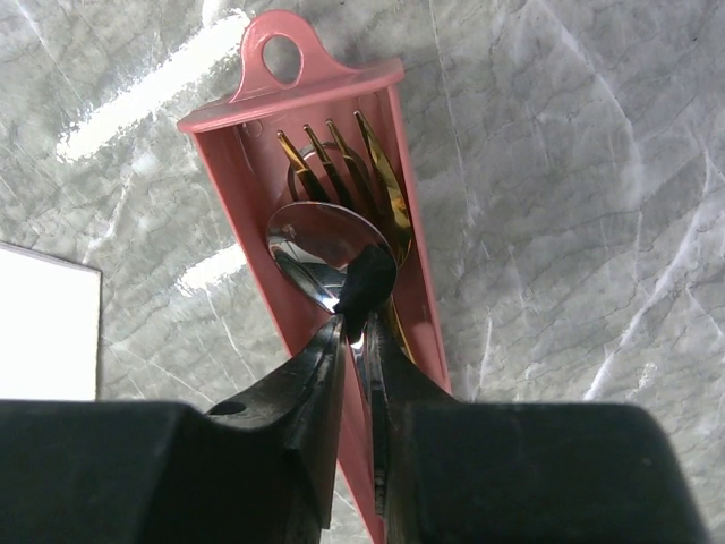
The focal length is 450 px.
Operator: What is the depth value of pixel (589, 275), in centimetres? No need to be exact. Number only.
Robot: 14
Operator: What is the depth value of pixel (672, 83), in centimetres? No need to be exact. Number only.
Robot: 11
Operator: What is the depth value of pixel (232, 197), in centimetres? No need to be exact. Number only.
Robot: 11
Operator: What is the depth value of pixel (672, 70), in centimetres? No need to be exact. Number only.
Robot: 11
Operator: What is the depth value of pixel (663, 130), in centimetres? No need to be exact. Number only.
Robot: 12
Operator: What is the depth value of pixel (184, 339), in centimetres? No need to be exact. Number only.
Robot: 16
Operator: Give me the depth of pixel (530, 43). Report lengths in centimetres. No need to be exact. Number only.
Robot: 11
